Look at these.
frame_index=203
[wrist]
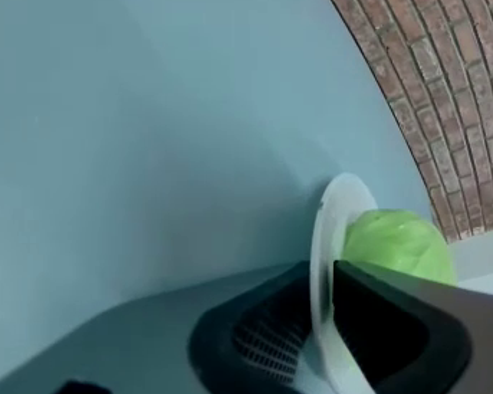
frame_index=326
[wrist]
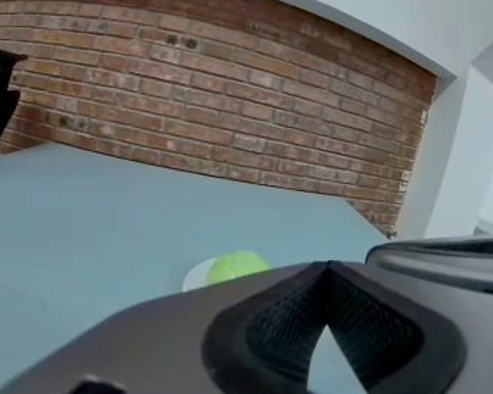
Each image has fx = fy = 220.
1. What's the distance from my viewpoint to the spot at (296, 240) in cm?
~49.1 cm
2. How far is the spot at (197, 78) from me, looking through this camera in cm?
~69.6 cm
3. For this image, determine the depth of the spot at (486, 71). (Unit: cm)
~43.5 cm
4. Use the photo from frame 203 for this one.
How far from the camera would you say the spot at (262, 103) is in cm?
~14.0 cm
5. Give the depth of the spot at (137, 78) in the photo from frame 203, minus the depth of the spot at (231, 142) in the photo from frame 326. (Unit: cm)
-68.0 cm
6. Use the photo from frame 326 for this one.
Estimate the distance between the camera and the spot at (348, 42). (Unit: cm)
~62.2 cm
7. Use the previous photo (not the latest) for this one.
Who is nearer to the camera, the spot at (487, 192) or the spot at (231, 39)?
the spot at (231, 39)
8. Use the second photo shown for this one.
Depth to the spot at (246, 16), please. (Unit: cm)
~61.4 cm
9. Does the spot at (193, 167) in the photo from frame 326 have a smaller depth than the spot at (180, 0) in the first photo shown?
no
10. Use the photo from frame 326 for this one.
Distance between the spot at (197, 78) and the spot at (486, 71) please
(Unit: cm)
~120.4 cm
